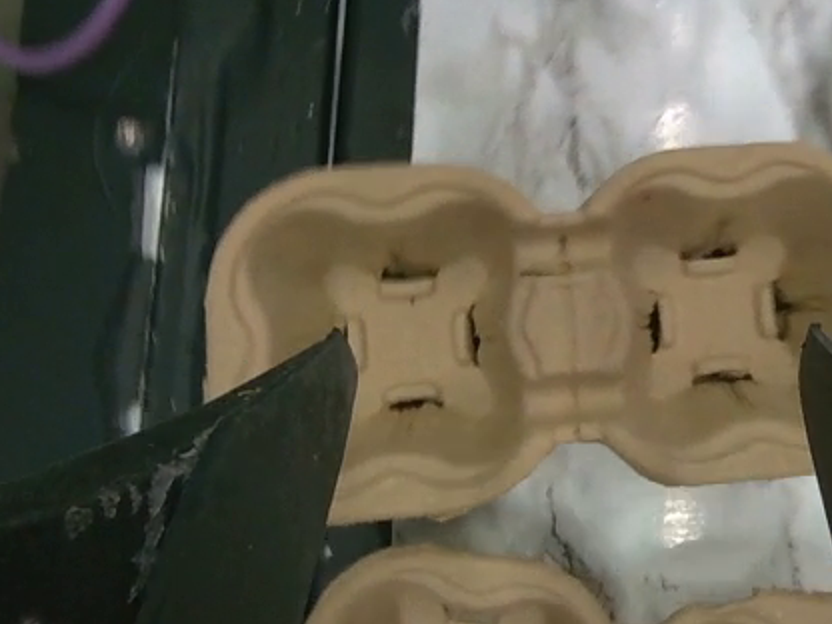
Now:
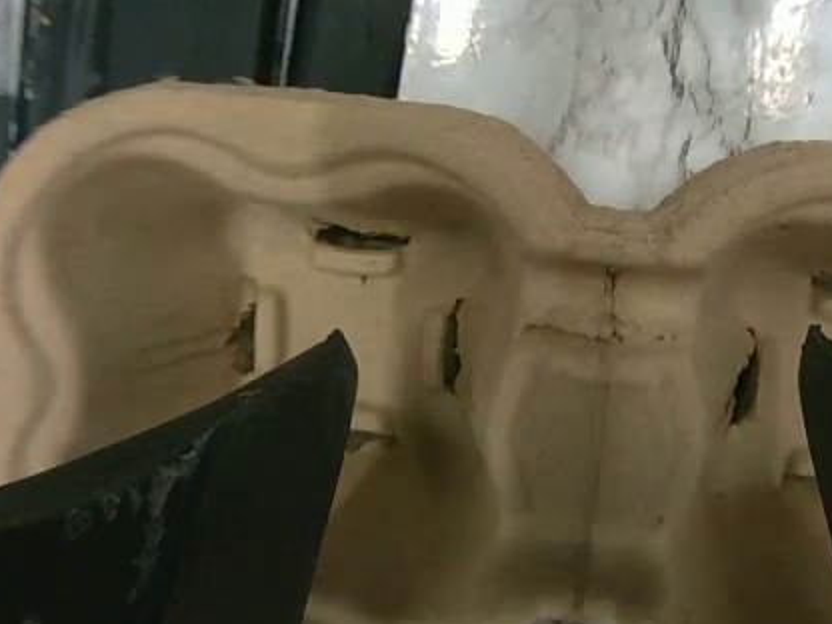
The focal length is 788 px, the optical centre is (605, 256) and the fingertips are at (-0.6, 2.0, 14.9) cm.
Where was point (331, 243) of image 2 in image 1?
[391, 279]
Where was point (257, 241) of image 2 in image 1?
[343, 288]
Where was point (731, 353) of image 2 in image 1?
[641, 296]
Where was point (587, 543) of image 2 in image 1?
[575, 388]
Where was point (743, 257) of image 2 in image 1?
[632, 228]
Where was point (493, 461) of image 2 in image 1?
[514, 346]
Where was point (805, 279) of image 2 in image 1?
[675, 255]
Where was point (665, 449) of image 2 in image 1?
[608, 318]
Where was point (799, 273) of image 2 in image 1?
[670, 251]
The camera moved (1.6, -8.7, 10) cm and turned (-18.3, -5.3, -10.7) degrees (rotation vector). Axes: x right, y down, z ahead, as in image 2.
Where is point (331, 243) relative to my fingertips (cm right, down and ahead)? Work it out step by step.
In image 1: (391, 279)
Lens distortion: small
With the camera's turn undone = (391, 279) rotated by (18.3, 5.3, 10.7) degrees = (483, -11)
Disparity in y = -11 − 243 = -254 px
Pixels from centre = -11 − 256 = -267 px
Depth = (focal length × move down − pixels from centre × move ahead) ÷ disparity = (788 × (-8.7) − (-267) × 10) ÷ (-254) = (-6855.6 − (-2670)) ÷ (-254) = -4185.6 ÷ (-254) = 16.5 cm
Right of the camera = (x − centre x) × depth ÷ focal length = (331 − 605) × 16.5 ÷ 788 = -5.7 cm
Down from the camera = (y − centre y) × depth ÷ focal length = (243 − 256) × 16.5 ÷ 788 = -0.3 cm
From the fingertips = (right, down, depth) − fingertips = (-5.7, -0.3, 16.5) − (-0.6, 2.0, 14.9) = (-5.1, -2.3, 1.6) cm
Would closing now pinch that exact spot? no
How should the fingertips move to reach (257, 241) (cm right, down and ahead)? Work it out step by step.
In image 1: (343, 288)
Lens distortion: small
With the camera's turn undone = (343, 288) rotated by (18.3, 5.3, 10.7) degrees = (434, -10)
Disparity in y = -10 − 241 = -251 px
Pixels from centre = -10 − 256 = -266 px
Depth = (focal length × move down − pixels from centre × move ahead) ÷ disparity = (788 × (-8.7) − (-266) × 10) ÷ (-251) = (-6855.6 − (-2660)) ÷ (-251) = -4195.6 ÷ (-251) = 16.7 cm
Right of the camera = (x − centre x) × depth ÷ focal length = (257 − 605) × 16.7 ÷ 788 = -7.4 cm
Down from the camera = (y − centre y) × depth ÷ focal length = (241 − 256) × 16.7 ÷ 788 = -0.3 cm
From the fingertips = (right, down, depth) − fingertips = (-7.4, -0.3, 16.7) − (-0.6, 2.0, 14.9) = (-6.8, -2.3, 1.8) cm
Would closing now pinch that exact spot? no
